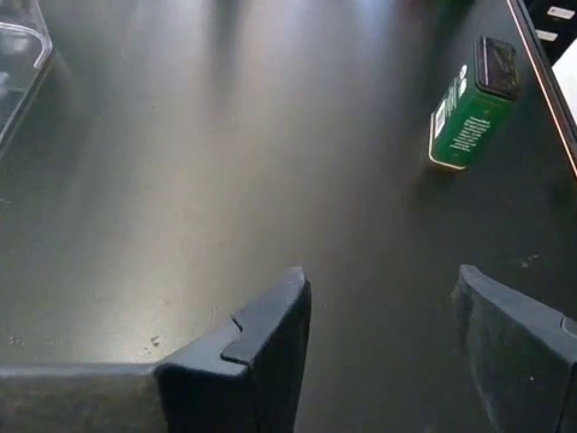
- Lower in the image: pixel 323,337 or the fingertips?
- pixel 323,337
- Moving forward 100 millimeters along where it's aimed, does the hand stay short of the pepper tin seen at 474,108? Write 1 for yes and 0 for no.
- 1
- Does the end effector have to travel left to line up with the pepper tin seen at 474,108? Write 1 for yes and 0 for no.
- 0
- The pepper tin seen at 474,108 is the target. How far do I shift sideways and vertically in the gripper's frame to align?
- right: 79 millimeters, up: 37 millimeters
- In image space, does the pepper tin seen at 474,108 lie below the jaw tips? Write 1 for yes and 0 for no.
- 0
